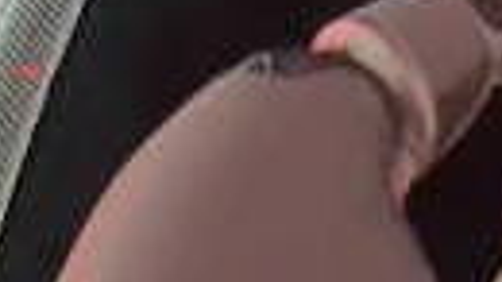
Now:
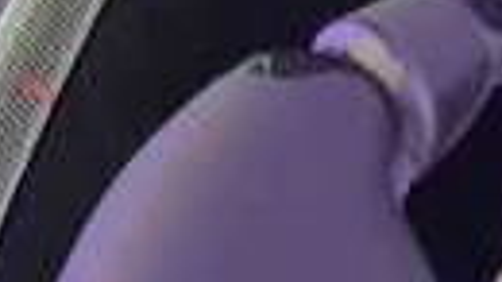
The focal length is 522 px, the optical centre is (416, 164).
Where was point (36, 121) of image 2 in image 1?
[35, 102]
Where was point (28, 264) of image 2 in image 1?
[37, 242]
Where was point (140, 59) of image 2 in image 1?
[136, 27]
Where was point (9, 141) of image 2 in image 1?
[9, 123]
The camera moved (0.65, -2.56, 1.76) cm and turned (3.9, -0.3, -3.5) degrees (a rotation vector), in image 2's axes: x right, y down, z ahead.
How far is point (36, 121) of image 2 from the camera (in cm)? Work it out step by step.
Match in image 1: (35, 102)
Lens distortion: too large to triangulate
Depth: about 121.7 cm
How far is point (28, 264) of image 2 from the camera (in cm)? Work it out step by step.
Match in image 1: (37, 242)
Lens distortion: too large to triangulate
Depth: about 105.8 cm
